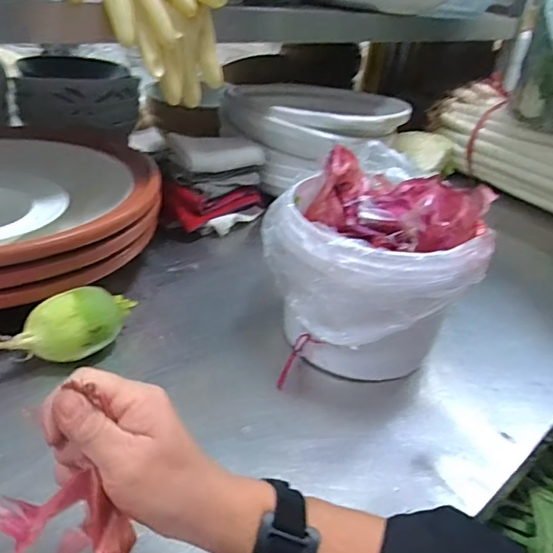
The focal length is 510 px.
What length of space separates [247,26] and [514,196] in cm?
87.9

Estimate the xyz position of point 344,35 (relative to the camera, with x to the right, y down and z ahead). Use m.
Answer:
(0.181, -0.646, 1.373)

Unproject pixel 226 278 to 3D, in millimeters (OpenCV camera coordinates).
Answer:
(-65, 2, 671)

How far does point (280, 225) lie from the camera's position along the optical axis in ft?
1.673

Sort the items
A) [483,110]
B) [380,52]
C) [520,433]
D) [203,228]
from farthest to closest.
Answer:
1. [380,52]
2. [483,110]
3. [203,228]
4. [520,433]

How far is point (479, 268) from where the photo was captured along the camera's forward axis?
0.479 meters

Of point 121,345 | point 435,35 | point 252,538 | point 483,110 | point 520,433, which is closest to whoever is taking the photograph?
point 252,538

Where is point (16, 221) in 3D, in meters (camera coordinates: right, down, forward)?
(-0.284, -0.061, 0.562)

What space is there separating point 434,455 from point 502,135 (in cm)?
73.9

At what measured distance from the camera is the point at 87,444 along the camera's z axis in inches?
10.87

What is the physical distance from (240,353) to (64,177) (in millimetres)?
317

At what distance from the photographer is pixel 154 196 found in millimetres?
620

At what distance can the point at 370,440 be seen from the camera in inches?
18.78

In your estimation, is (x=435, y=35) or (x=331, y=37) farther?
(x=331, y=37)

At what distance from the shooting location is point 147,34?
0.545 metres

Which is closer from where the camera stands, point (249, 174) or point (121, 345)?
point (121, 345)

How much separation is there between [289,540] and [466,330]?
415 mm

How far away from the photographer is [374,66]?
55.77 inches

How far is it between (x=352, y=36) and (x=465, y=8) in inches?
14.72

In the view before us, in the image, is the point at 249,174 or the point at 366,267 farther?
the point at 249,174

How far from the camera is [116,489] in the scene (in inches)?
10.74

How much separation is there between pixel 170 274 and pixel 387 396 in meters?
0.315

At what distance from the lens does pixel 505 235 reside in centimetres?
109.8
